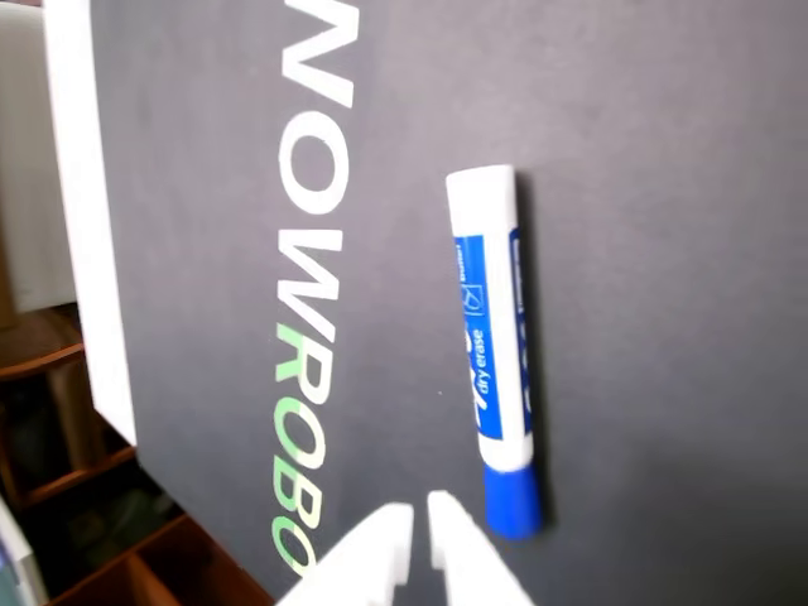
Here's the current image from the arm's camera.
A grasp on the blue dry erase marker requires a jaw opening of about 1.7 centimetres.
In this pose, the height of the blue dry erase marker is 1.7 centimetres.
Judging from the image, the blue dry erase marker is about 11.8 centimetres long.
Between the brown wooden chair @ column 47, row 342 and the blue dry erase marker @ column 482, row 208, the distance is 158.3 centimetres.
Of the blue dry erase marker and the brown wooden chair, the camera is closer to the blue dry erase marker.
